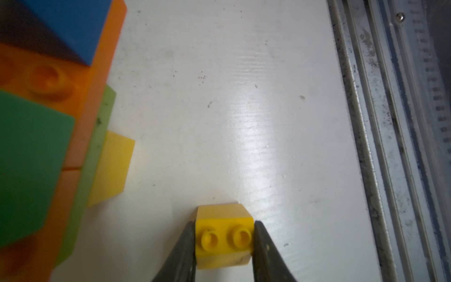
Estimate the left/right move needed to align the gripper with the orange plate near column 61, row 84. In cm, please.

Left 5.0cm

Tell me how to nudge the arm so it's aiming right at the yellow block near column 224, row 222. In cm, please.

Left 0.0cm; up 1.3cm

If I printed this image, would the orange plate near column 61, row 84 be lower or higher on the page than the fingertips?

Higher

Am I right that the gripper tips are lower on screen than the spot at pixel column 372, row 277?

No

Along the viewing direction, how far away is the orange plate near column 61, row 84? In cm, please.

~4.8cm

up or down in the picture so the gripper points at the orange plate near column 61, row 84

Up

